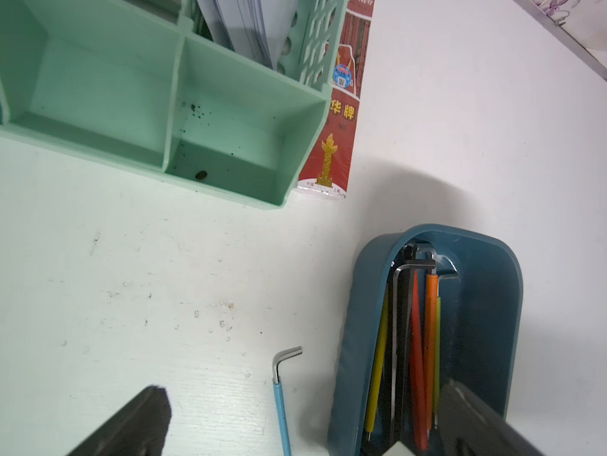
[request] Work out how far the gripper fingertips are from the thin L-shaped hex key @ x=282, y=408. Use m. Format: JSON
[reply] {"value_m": 0.191}
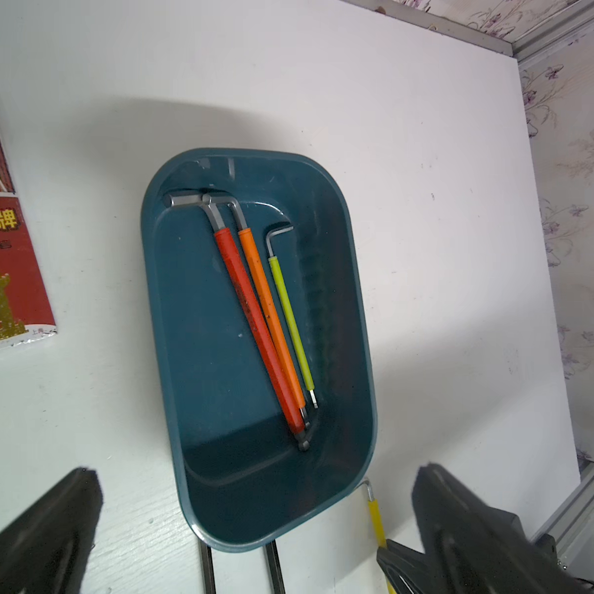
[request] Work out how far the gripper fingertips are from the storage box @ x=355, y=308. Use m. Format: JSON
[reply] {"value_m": 0.203}
